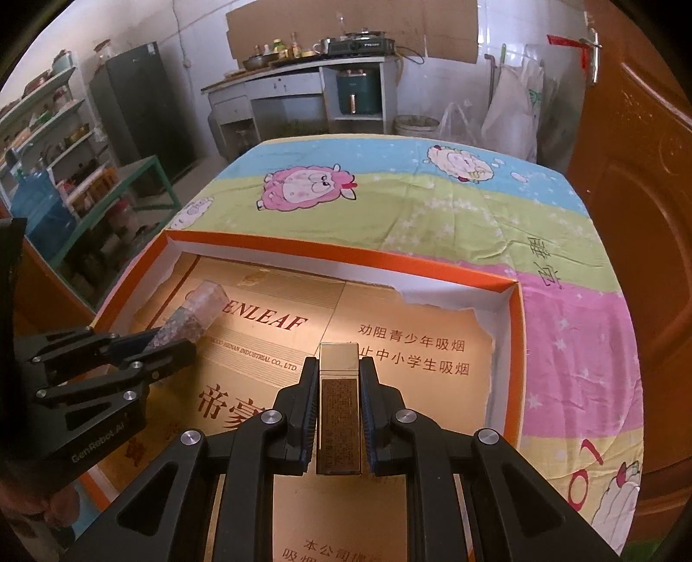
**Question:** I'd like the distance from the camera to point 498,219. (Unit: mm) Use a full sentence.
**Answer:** The depth of point 498,219 is 219 mm.

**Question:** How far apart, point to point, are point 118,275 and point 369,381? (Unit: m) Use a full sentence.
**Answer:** distance from point 118,275 to point 369,381 is roughly 1.665 m

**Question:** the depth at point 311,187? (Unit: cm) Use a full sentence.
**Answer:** From the lens, point 311,187 is about 28.2 cm away.

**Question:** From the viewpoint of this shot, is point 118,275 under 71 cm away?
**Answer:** No

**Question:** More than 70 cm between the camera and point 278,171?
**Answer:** No

